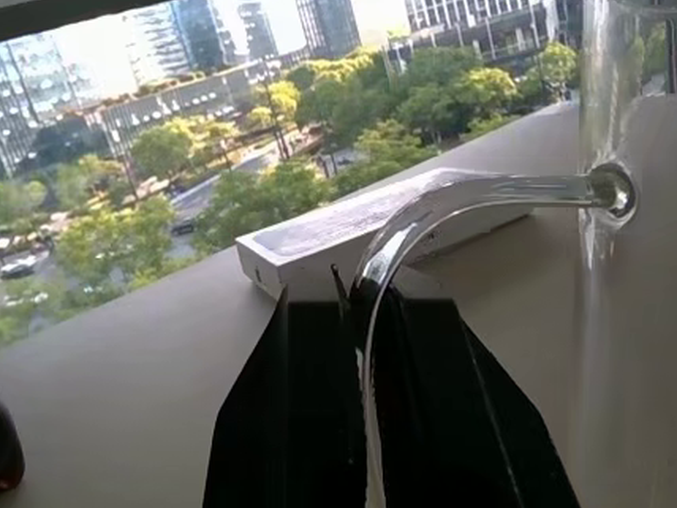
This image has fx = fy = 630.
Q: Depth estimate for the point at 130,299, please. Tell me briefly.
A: Somewhere near 467 millimeters.
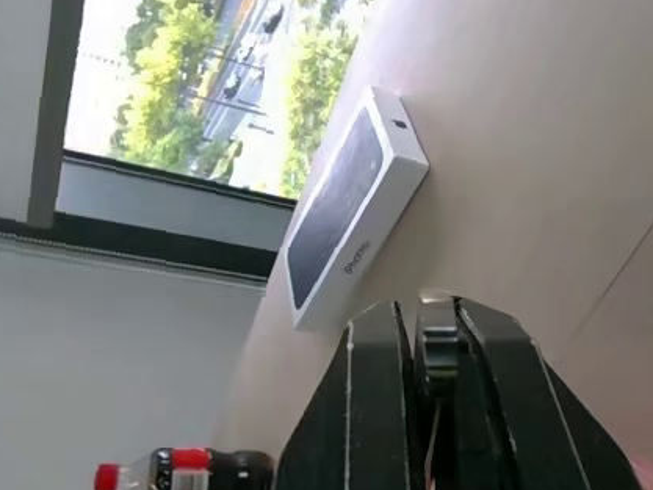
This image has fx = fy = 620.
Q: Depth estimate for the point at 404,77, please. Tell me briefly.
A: Somewhere near 461 millimeters.
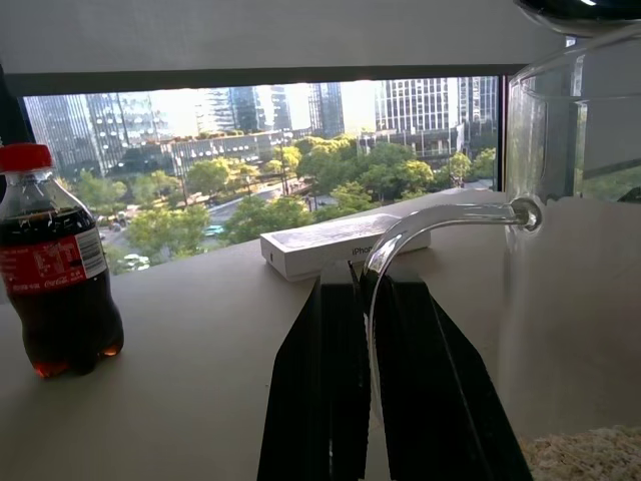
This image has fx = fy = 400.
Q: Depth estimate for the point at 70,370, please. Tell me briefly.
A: Somewhere near 253 millimeters.
